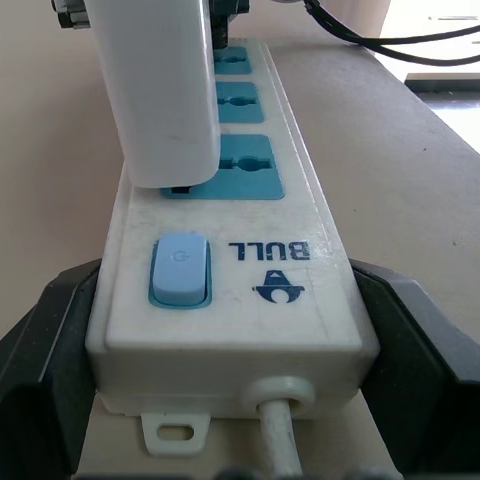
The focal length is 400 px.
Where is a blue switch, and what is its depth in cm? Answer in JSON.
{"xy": [178, 280], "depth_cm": 7.9}
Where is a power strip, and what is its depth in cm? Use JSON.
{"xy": [283, 332], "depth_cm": 7.5}
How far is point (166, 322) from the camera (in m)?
0.076
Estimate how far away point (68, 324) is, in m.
0.070
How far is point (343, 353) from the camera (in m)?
0.072
